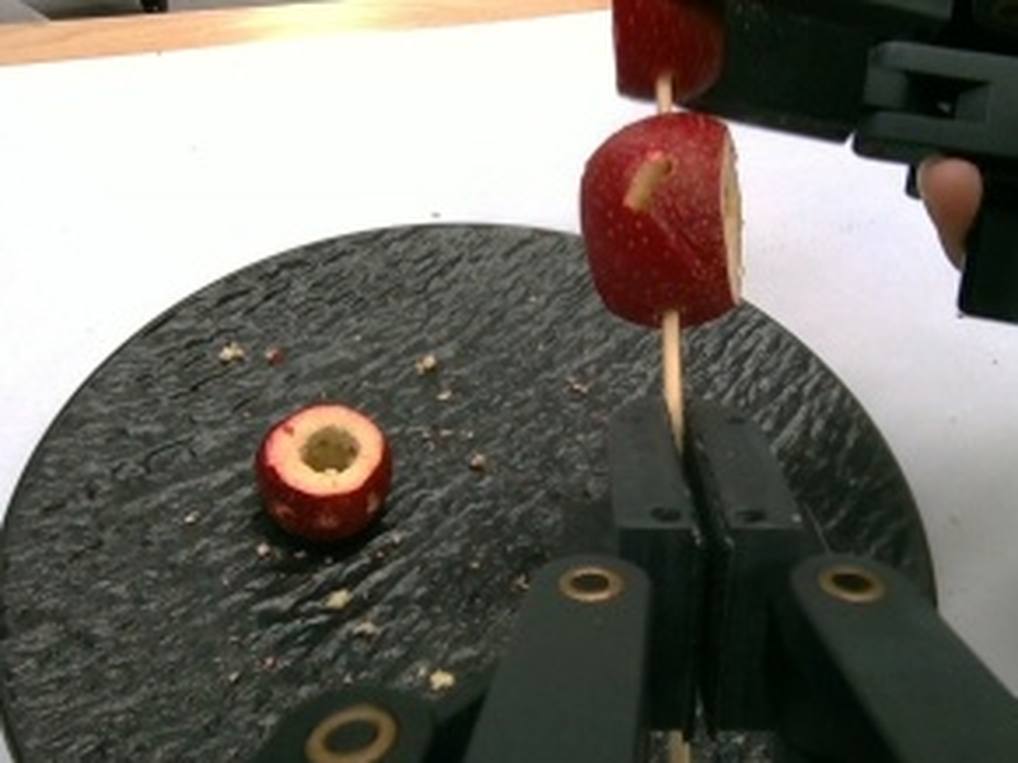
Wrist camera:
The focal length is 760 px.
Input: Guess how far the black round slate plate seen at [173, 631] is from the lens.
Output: 151 millimeters
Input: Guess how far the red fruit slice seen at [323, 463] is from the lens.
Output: 176 millimeters
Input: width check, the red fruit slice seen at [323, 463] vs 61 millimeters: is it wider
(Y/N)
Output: N
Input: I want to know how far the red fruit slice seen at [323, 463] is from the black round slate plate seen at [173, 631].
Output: 46 millimeters
